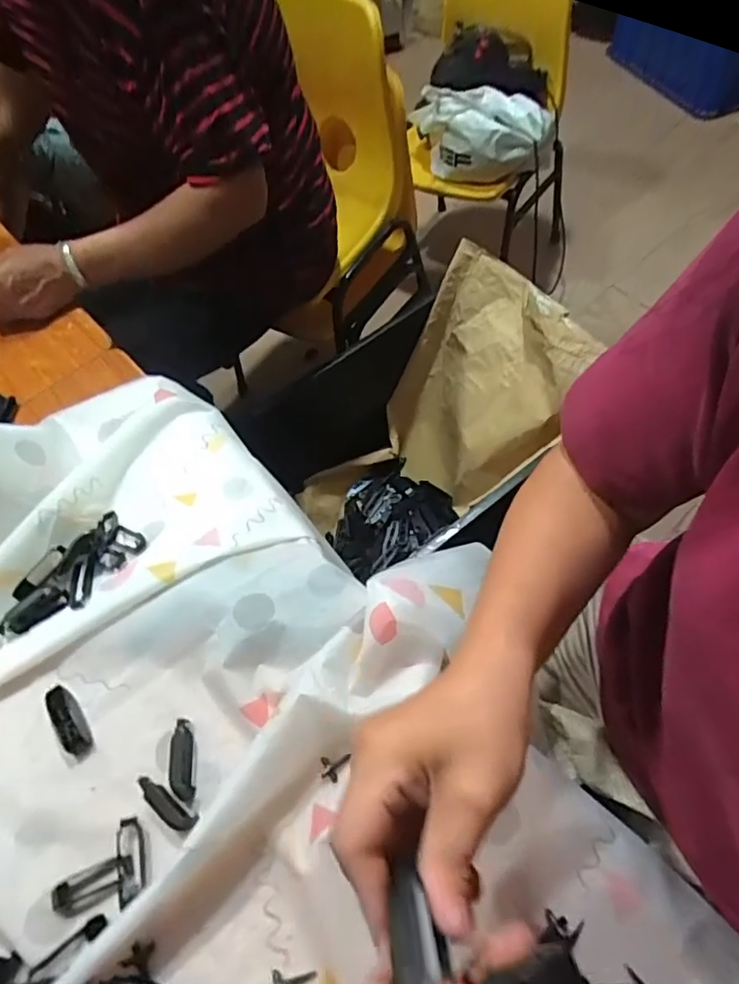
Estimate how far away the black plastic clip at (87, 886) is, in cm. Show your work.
Edge pixels: (52, 907), (132, 865)
Physical size ~ 6.3 cm
Size in pixels = sqrt((132 - 52)**2 + (907 - 865)**2) = 90 px
Focal length ~ 570 px
Depth = focal length * physical size / size in pixels = 570 * 6.3 / 90 = 39.9 cm
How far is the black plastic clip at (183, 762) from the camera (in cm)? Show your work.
Edge pixels: (182, 718), (182, 802)
Physical size ~ 6.4 cm
Size in pixels = 802 - 718 = 84 px
Depth = focal length * physical size / size in pixels = 570 * 6.4 / 84 = 43.4 cm
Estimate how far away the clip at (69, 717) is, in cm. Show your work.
Edge pixels: (53, 687), (85, 757)
Physical size ~ 6.1 cm
Size in pixels = sqrt((85 - 53)**2 + (757 - 687)**2) = 77 px
Depth = focal length * physical size / size in pixels = 570 * 6.1 / 77 = 45.2 cm
